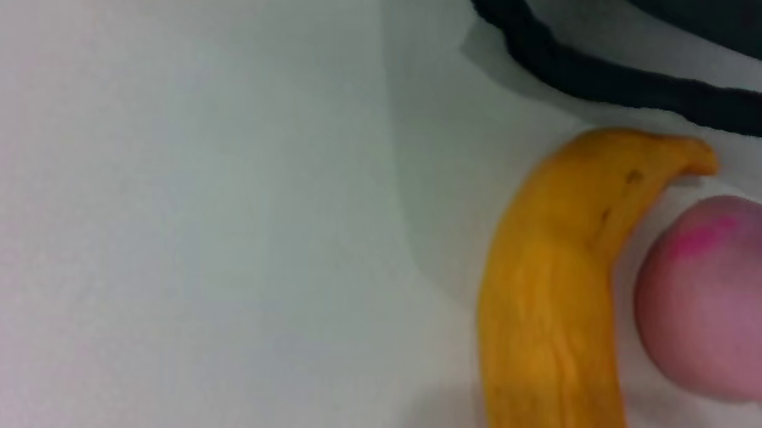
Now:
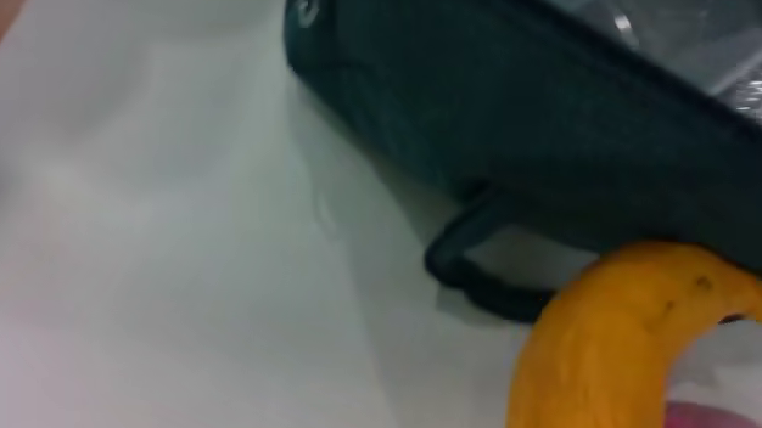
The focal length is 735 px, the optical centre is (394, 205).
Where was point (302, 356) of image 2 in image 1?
[295, 80]
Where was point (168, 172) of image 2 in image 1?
out of view
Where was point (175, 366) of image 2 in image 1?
[144, 57]
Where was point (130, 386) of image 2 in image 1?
[87, 67]
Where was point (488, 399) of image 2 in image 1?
[499, 169]
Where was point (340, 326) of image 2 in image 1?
[344, 56]
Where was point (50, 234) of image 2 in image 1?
out of view
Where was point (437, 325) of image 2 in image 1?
[457, 79]
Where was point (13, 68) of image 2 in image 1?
out of view
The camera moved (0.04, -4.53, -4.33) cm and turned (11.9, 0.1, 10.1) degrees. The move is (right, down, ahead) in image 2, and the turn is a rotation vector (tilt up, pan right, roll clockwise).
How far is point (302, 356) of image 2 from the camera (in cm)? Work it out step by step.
Match in image 1: (295, 80)
Lens distortion: small
With the camera's turn undone = (295, 80) rotated by (-11.9, -0.1, -10.1) degrees = (288, 252)
Disparity in y = 252 - 356 = -104 px
Pixels from centre = 252 - 205 = 47 px
Depth = (focal length · move down - pixels from centre · move ahead) / disparity = (735 · (-4.53) - 47 · (-4.33)) / (-104) = (-3329.55 - (-203.51)) / (-104) = -3126.04 / (-104) = 30.1 cm
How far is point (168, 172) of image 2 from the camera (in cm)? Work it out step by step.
Match in image 1: out of view, so can't triangulate
Depth ≈ 32.7 cm
